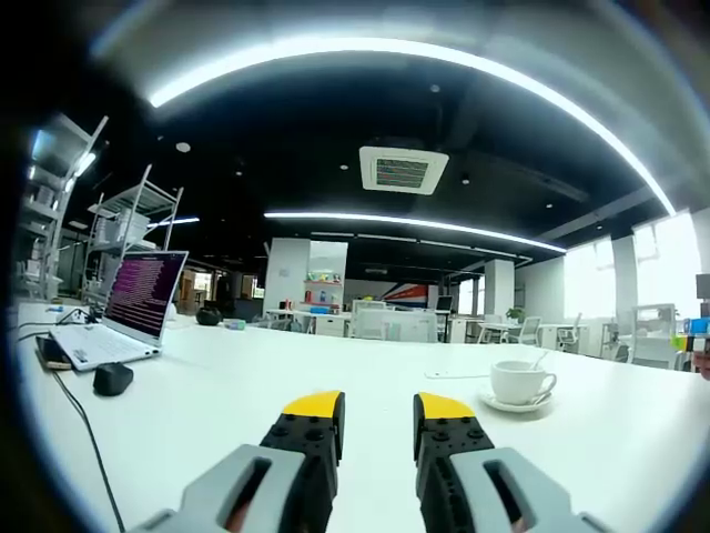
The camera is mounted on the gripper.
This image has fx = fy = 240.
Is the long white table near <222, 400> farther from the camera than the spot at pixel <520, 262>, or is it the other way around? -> spot at pixel <520, 262>
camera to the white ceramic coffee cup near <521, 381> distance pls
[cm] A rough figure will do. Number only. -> 29
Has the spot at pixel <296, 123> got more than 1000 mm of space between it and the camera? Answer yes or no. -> yes
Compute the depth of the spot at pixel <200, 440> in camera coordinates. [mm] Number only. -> 157
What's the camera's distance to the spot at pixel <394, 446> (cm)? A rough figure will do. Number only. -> 22
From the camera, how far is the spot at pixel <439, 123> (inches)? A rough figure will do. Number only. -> 70
